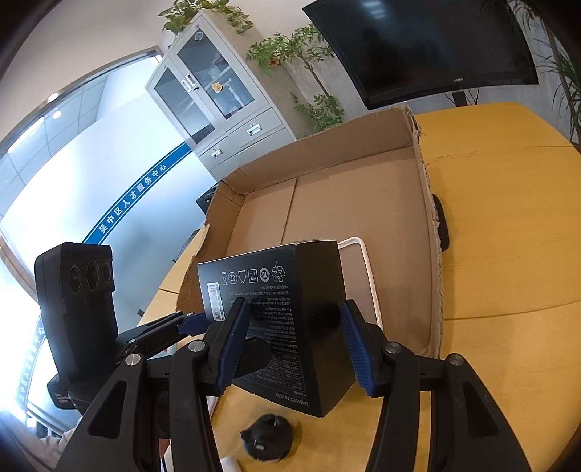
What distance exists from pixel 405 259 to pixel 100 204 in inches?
63.78

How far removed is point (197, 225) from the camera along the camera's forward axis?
1.73 metres

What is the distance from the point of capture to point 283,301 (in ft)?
0.35

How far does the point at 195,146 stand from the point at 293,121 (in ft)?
2.76

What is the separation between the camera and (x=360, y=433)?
0.583 ft

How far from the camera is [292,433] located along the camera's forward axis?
8.35 inches

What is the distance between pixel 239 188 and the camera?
21.95 inches

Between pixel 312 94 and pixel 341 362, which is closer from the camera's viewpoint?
pixel 341 362

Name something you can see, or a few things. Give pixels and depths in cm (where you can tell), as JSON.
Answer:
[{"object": "black plug", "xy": [269, 436], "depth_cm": 19.1}, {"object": "yellow table", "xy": [508, 232]}]

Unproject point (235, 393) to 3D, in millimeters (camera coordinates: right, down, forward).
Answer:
(-89, 236, 298)

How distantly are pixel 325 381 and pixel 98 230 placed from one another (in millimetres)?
1576

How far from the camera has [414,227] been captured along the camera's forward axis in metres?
0.26

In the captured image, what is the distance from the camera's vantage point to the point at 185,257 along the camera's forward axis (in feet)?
2.69

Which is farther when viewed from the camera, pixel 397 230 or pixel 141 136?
pixel 141 136

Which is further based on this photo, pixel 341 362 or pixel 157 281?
pixel 157 281

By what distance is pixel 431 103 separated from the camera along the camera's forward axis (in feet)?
3.13

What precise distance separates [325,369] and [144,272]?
165.1 centimetres

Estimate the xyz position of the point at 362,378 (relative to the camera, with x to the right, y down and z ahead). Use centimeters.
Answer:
(2.8, 5.1, 7.3)
